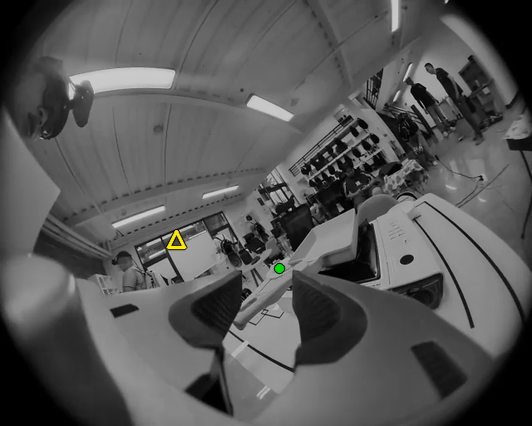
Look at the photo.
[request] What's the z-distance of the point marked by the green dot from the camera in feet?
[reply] 1.9 feet.
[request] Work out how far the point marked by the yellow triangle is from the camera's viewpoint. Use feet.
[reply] 11.6 feet.
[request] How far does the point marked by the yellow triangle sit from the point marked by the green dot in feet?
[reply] 13.7 feet.
